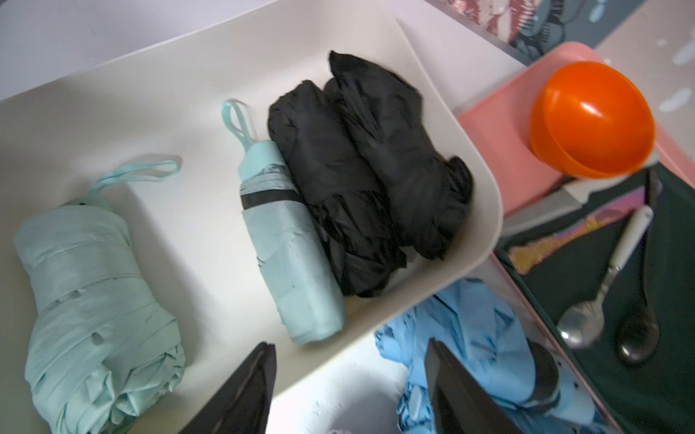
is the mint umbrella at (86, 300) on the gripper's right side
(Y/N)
N
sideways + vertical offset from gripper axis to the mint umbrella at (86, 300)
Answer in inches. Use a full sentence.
To line the gripper up with the mint umbrella at (86, 300) in its own frame, it should move 7.0in to the left and 1.3in down.
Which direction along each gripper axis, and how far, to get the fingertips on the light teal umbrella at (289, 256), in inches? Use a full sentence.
In the gripper's frame, the offset from the fingertips to the light teal umbrella at (289, 256) is 1.8in to the left, 0.8in down and 3.5in forward.
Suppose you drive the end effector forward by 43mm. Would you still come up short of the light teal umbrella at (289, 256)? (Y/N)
Y
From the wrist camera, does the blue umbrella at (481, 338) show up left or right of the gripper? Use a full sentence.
To line up with the blue umbrella at (481, 338), the gripper must shift right.
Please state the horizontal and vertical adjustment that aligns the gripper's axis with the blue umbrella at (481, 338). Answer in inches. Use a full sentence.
To center the blue umbrella at (481, 338) on the tool axis, the gripper moves 3.8in to the right and 2.8in down.
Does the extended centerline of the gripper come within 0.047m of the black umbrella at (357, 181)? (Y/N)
Y
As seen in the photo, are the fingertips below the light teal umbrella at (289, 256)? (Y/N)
Y.
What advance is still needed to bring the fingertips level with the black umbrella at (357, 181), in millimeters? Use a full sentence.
Measured along the approach axis, the fingertips are short of the black umbrella at (357, 181) by 121mm.
